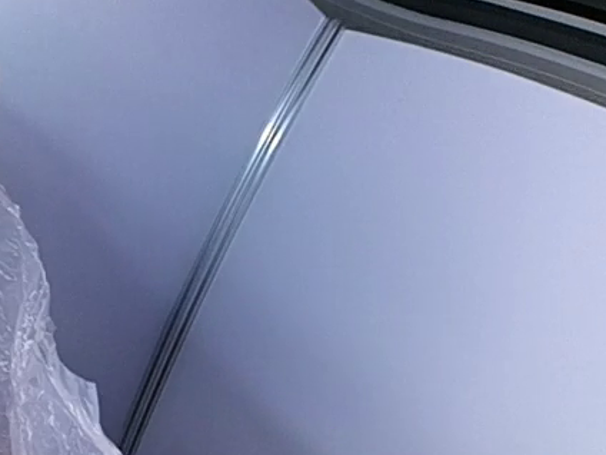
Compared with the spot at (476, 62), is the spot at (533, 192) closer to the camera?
yes
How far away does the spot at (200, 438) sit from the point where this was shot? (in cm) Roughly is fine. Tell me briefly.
Roughly 77 cm from the viewpoint.
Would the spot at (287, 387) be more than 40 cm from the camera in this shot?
yes
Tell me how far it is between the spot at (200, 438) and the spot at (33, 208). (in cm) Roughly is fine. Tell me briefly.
~47 cm
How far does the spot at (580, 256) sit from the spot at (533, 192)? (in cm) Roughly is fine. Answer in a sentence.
It comes to 10 cm.
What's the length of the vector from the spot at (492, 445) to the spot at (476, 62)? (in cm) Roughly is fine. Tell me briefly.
Around 52 cm.
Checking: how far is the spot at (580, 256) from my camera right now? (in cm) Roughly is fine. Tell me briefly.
Roughly 50 cm.
